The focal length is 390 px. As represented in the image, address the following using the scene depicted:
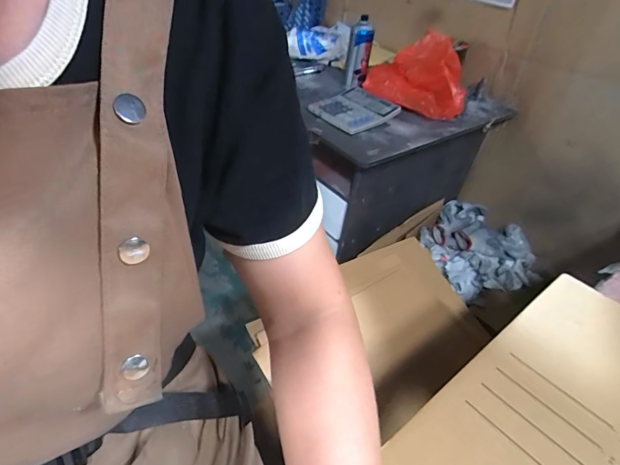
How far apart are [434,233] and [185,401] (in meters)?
1.132

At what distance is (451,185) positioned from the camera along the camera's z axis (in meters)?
1.422

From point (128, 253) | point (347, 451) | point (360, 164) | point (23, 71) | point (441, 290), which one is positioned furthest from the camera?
point (441, 290)

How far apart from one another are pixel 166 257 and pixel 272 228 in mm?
76

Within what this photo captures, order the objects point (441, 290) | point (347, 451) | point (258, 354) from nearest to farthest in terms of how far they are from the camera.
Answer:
1. point (347, 451)
2. point (258, 354)
3. point (441, 290)

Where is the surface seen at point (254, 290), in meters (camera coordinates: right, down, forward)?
(-0.044, 0.046, 0.301)

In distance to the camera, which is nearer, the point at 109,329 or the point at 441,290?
the point at 109,329

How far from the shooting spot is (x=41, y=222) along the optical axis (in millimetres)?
162

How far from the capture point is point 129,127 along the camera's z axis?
0.171 metres

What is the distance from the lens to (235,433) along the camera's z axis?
42.0 cm

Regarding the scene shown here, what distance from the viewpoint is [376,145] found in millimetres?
925

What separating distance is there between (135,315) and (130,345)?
1.8 cm

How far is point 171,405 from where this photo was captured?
314mm

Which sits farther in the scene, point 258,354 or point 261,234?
point 258,354

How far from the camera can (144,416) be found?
0.985ft

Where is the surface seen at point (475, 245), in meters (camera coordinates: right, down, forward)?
(0.531, 0.042, 1.296)

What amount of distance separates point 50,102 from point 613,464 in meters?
0.564

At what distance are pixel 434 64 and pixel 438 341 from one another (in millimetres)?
739

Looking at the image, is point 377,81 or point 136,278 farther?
point 377,81

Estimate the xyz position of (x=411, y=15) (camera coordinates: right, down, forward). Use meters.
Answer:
(0.360, -0.781, 1.427)

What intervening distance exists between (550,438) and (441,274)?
74.3 cm

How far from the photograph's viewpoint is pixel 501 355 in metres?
0.507

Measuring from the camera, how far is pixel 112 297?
184mm
